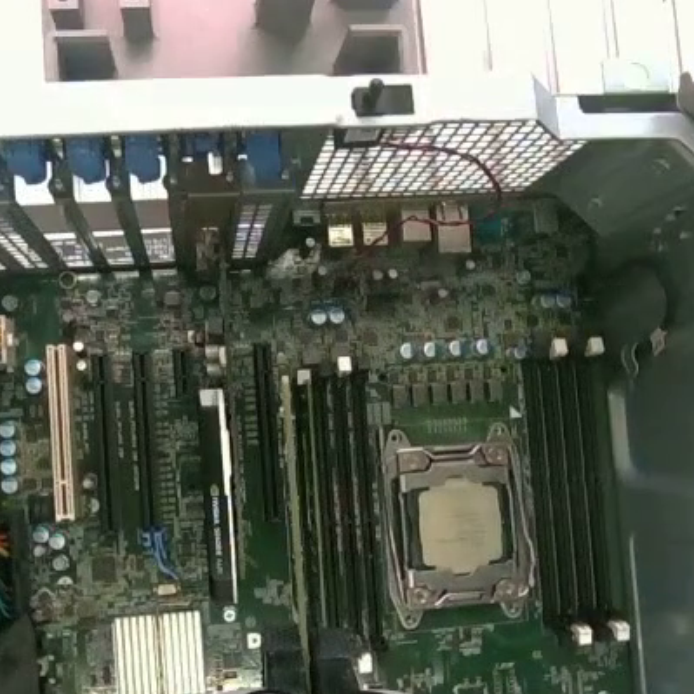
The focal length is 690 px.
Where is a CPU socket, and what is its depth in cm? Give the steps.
Location: (460, 548)
Endpoints: (451, 446), (463, 604)
Size in pixels = √((463 - 451)² + (604 - 446)²) = 158 px
True size ≈ 8.2 cm
Depth = focal length × true size / size in pixels = 690 × 8.2 / 158 = 35.8 cm
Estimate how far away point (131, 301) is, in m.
0.354
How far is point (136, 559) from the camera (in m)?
0.347
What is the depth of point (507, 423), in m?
0.367
